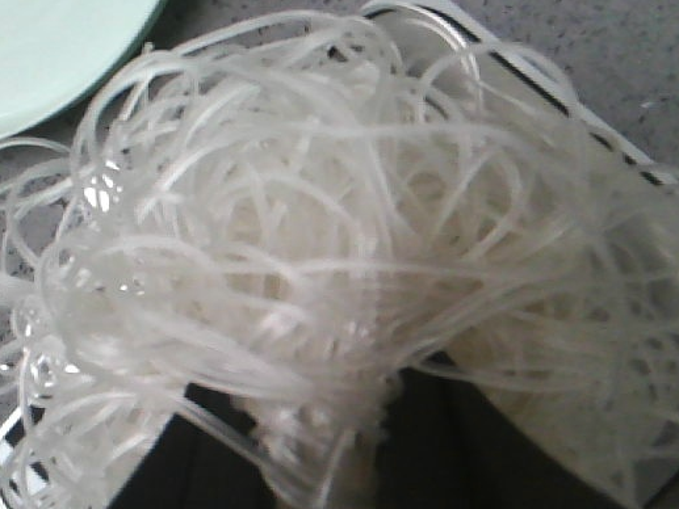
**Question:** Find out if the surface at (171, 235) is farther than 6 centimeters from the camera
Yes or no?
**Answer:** yes

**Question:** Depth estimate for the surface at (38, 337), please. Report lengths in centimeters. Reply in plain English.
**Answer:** The surface at (38, 337) sits 14.4 centimeters from the camera.

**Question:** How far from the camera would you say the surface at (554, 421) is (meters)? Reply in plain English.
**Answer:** Along the camera's viewing axis, the surface at (554, 421) is 0.145 meters out.

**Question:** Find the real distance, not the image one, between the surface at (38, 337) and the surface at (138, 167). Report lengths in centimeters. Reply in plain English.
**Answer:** The distance from the surface at (38, 337) to the surface at (138, 167) is 4.7 centimeters.

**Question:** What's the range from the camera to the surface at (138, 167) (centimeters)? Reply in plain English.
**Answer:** The z-distance from the camera to the surface at (138, 167) is 13.1 centimeters.

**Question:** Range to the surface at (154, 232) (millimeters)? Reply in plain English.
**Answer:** The camera is separated from the surface at (154, 232) by 119 millimeters.

